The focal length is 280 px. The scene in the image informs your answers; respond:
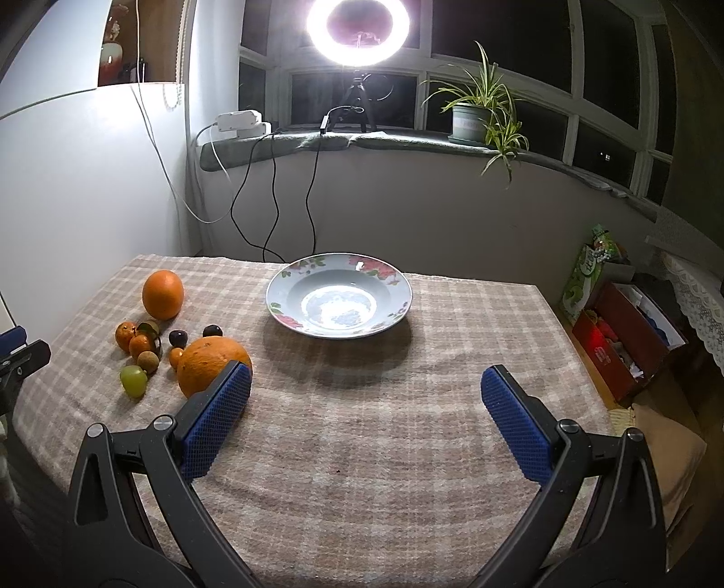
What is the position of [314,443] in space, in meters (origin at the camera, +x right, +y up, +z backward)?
(-0.041, -0.131, -0.203)

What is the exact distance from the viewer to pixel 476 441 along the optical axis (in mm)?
203

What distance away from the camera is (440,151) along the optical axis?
58.5 cm

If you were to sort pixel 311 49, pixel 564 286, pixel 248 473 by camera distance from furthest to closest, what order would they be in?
pixel 311 49, pixel 564 286, pixel 248 473

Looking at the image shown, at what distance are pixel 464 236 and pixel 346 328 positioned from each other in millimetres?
507

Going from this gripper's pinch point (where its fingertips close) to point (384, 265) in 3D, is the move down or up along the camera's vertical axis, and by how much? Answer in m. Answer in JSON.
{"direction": "up", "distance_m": 0.065}

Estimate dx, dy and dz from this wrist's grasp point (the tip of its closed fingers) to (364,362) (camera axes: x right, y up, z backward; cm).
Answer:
(-0.1, -4.5, -15.6)

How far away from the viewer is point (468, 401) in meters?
0.244

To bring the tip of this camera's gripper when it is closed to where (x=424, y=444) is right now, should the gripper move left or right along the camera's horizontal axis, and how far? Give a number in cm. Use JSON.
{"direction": "right", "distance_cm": 5.0}

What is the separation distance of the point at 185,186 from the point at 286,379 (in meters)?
0.680

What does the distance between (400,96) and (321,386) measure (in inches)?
54.49

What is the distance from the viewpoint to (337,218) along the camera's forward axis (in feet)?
2.287

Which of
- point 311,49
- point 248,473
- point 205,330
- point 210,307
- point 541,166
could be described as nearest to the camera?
point 248,473

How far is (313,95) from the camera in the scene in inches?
46.33

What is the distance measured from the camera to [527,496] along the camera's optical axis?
0.149 metres

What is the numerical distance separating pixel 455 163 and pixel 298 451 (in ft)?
2.124

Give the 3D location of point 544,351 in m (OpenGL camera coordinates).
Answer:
(0.231, -0.085, -0.297)

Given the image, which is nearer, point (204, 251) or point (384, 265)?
point (384, 265)

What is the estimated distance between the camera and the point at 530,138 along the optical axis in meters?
1.158

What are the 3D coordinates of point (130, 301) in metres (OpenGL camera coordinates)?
(-0.382, -0.026, -0.338)

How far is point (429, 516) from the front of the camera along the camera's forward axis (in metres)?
0.149

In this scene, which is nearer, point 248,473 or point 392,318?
point 248,473

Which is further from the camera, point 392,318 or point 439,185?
point 439,185

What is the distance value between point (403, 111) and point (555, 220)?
0.947 m

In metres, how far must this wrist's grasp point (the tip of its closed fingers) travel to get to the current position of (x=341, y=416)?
0.129

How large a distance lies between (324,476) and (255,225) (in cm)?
66.9

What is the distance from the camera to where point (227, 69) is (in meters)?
0.643
